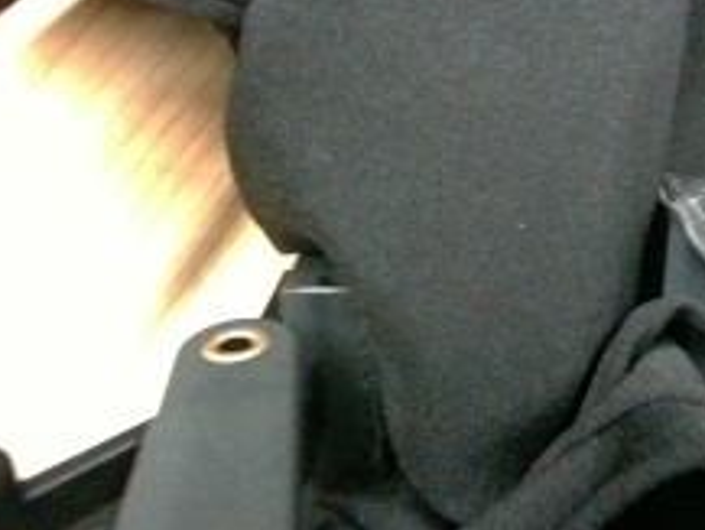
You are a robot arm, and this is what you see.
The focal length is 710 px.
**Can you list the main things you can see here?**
Dark fabric, a dark strip with a ringed hole, shiny clear plastic, a wood-look surface

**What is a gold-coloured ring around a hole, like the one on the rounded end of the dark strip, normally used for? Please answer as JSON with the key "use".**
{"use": "reinforcing the edge of a hole"}

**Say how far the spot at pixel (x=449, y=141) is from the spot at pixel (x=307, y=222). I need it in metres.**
Somewhere around 0.020 metres.

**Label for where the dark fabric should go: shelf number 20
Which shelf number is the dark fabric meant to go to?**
Shelf 20

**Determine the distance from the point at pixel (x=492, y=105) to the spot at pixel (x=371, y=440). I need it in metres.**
Best guess: 0.042 metres.

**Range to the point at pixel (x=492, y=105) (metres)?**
Around 0.080 metres.

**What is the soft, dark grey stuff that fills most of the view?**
Fabric

